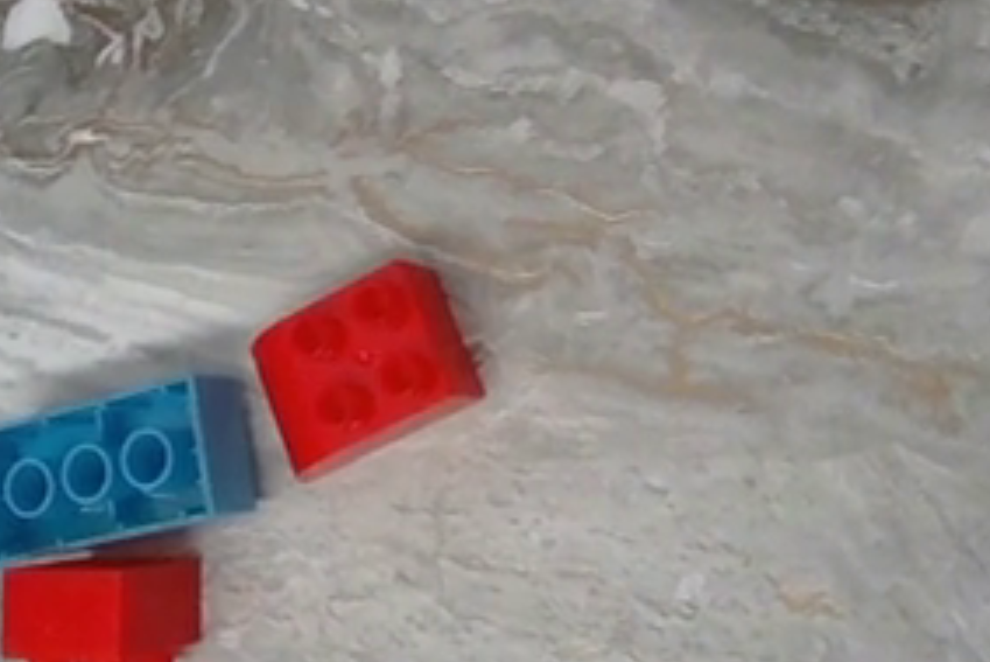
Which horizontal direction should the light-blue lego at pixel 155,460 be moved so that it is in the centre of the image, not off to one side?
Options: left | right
right
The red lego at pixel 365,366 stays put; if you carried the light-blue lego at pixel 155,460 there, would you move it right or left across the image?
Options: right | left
right
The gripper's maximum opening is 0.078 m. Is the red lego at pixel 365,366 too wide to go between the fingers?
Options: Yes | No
No
